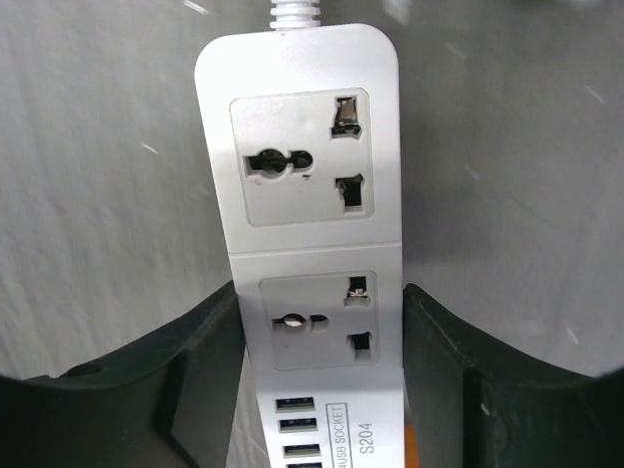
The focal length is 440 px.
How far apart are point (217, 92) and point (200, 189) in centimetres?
6.0

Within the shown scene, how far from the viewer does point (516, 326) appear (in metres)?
0.197

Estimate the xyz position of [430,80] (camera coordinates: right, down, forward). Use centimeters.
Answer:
(4.1, -5.3, 14.9)

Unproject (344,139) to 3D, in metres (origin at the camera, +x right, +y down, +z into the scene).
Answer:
(0.008, -0.024, 0.111)

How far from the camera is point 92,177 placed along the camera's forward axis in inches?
6.28

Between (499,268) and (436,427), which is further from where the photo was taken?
(499,268)

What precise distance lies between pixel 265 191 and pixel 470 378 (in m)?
0.070

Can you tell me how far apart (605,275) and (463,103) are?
0.106 meters

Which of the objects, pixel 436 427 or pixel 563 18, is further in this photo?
pixel 563 18

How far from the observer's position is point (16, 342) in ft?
0.621

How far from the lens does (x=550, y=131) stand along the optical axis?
0.158 m

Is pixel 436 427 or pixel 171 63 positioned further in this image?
pixel 171 63

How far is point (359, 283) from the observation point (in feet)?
0.417

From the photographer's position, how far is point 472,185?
0.166 m

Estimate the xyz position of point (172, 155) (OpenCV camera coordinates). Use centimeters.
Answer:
(-5.0, -2.8, 15.7)

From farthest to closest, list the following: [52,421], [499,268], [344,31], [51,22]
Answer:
1. [499,268]
2. [51,22]
3. [344,31]
4. [52,421]

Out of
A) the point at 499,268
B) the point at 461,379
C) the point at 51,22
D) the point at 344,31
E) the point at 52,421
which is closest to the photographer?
the point at 52,421

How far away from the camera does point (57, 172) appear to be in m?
0.158

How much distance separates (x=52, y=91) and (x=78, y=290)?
7.8 centimetres

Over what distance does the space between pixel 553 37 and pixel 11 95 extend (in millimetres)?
183

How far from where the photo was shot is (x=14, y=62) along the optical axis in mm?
142

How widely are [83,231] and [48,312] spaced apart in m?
0.043

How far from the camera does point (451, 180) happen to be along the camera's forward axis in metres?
0.165
